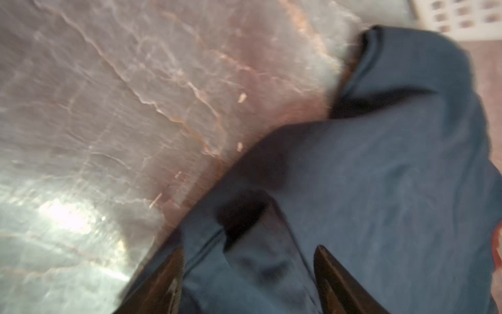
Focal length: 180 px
With x growing to the right, is centre_x minus the cloth at (379, 182)'s x less than zero? Answer: yes
Which way should the cloth at (379, 182) slide to get closer to the centre of the photo, left or right? Answer: left
